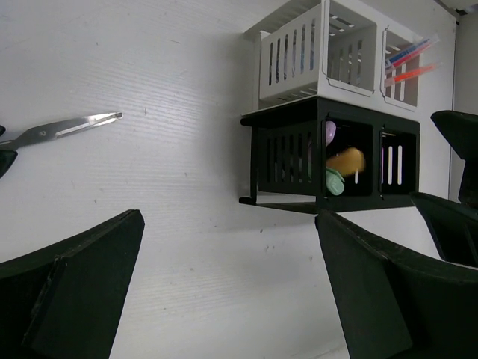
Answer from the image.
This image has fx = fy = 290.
### Is the arm lined up on the bins at [328, 105], give or take 4 cm?
no

### Robot, is the white bin at [299, 52] under 10 cm from your finger tips?
no

### what's the forward distance to the bins at [328, 105] from the fingertips along the approach axis
Reply in plain English.
Close to 14.7 cm.

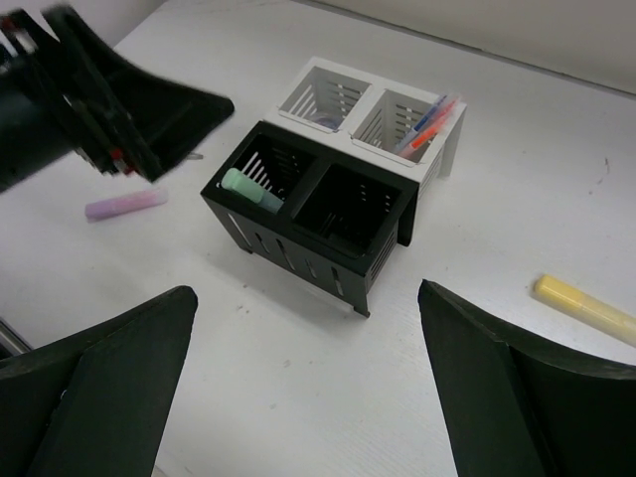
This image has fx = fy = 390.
### Robot, is the yellow marker at [581, 309] under 51 cm from your finger tips?
yes

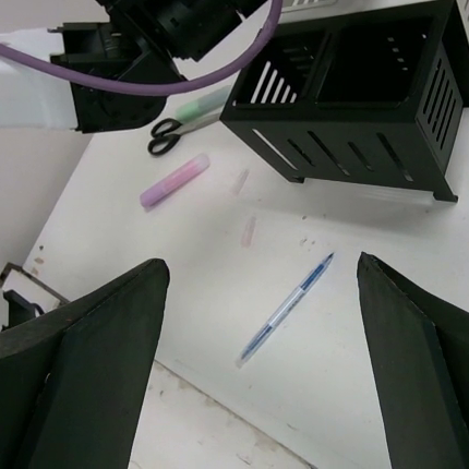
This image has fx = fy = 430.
### Robot, is the black slotted bin at [362, 109] under 30 cm from your finger tips?
yes

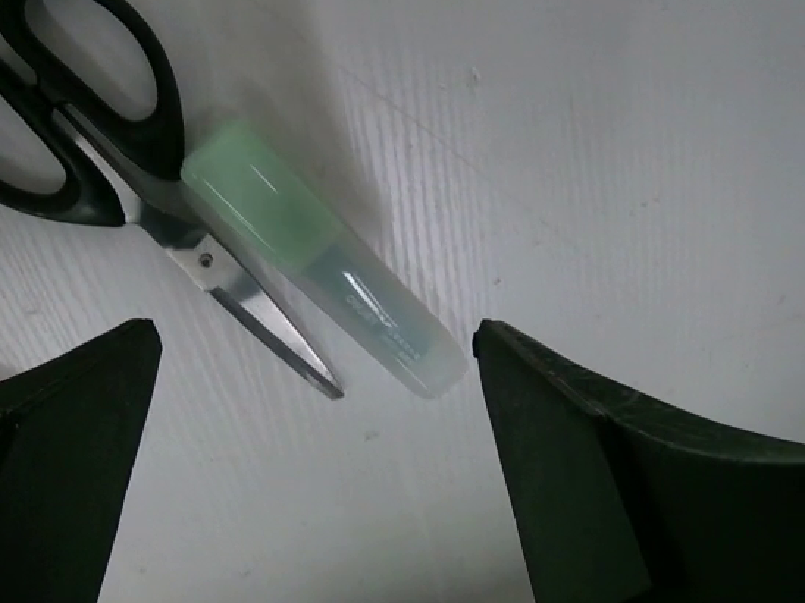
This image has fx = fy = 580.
### Robot, is the pale green marker at [320, 257] under 1 cm from your finger tips?
no

